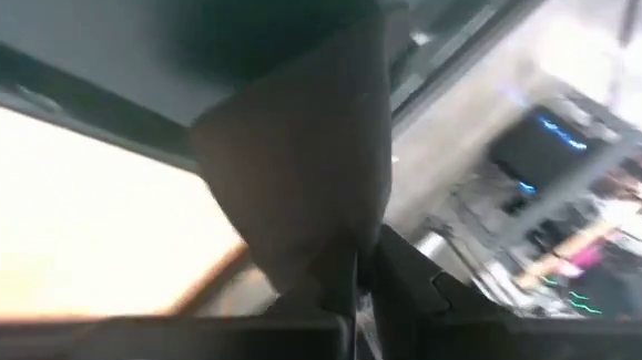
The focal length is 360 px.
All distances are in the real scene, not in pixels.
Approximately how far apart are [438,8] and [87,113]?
0.246m

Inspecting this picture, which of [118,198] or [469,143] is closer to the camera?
[118,198]

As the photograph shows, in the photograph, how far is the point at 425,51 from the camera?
29.2 cm

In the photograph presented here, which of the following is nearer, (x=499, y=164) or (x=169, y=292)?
(x=169, y=292)

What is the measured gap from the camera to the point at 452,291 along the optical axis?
0.210ft

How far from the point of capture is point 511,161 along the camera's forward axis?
2.782 meters

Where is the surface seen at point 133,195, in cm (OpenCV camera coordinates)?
(-13.9, 1.2, 26.2)

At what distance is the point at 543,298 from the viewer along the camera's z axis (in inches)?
114.12

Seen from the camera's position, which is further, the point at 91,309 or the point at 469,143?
the point at 469,143

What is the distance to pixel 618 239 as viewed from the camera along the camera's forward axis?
2664 millimetres

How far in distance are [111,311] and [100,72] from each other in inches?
10.77

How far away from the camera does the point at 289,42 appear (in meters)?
0.225

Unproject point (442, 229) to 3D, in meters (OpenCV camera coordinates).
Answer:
(1.138, 0.466, 3.299)

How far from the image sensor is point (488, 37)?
0.306 meters

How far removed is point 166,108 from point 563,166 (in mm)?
3018

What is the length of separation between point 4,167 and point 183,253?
0.169 metres

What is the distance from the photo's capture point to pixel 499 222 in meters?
2.955

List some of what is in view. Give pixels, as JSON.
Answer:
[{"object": "dark napkin", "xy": [311, 163]}]
